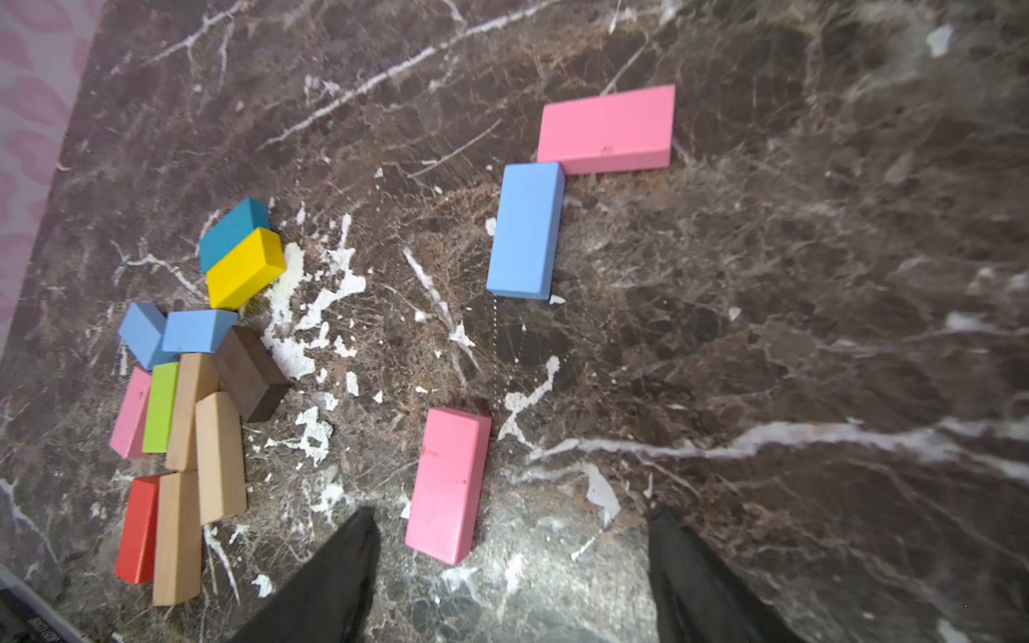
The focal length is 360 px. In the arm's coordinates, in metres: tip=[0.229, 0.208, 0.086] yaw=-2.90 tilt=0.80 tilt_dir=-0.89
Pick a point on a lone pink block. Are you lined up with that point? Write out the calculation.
Lone pink block: at (448, 485)
Where the gripper would land if lowered straight down: (578, 484)
Error right in the picture ≈ -0.057 m
Error up in the picture ≈ -0.001 m
Picture right, in the arm's axes = (cos(yaw), sin(yaw)) = (cos(-2.90), sin(-2.90)) = (-0.971, -0.239)
Picture up, in the arm's axes = (-sin(yaw), cos(yaw)) = (0.239, -0.971)
Move = error right × picture right + error up × picture up = -0.057 × (-0.971, -0.239) + (-0.001) × (0.239, -0.971) = (0.055, 0.015) m
New position = tip + move = (0.229, 0.208) + (0.055, 0.015) = (0.284, 0.223) m
Distance to move = √(0.055² + 0.015²) = 0.057 m
Lined up (within 0.02 m)? 0.057 ≥ 0.02, so no
